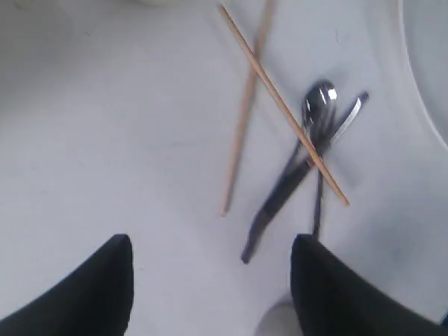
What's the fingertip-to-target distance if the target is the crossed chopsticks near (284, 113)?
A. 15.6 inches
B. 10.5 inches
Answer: B.
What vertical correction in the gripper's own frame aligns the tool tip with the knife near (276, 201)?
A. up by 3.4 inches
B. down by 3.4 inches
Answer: B.
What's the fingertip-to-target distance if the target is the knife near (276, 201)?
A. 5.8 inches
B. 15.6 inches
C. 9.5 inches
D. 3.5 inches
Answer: C.
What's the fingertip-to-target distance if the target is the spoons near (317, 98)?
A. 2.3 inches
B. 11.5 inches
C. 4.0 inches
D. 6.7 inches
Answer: B.
